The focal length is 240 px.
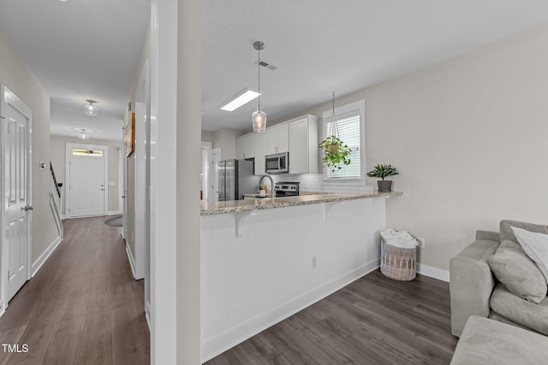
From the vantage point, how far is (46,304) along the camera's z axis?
7.36 ft

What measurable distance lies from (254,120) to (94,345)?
7.70ft

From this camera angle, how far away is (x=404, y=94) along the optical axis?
303 cm

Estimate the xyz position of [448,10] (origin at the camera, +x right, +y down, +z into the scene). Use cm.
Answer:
(137, -135, 188)

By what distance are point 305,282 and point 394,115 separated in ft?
7.84

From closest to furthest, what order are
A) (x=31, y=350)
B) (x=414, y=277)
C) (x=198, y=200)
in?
(x=198, y=200) → (x=31, y=350) → (x=414, y=277)

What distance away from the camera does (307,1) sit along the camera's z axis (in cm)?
178

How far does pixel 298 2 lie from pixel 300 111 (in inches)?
110

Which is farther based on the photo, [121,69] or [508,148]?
[121,69]

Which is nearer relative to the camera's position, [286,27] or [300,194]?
[286,27]

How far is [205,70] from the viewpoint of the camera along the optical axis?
9.45 feet

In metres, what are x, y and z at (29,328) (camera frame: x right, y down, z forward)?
(-1.93, 1.16, 1.89)

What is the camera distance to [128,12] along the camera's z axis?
1.91 metres

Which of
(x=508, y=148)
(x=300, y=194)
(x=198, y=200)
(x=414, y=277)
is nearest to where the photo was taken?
(x=198, y=200)

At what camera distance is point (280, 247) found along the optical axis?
202 cm

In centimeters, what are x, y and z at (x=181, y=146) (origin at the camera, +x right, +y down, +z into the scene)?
(-51, -20, 133)

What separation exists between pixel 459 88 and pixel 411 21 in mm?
1091

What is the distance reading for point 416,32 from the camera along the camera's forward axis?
214 cm

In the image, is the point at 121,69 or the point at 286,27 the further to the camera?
the point at 121,69

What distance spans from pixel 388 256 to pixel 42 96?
515 cm

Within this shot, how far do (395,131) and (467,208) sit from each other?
3.97ft

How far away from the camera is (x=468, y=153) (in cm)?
253

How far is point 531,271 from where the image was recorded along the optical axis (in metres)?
1.52
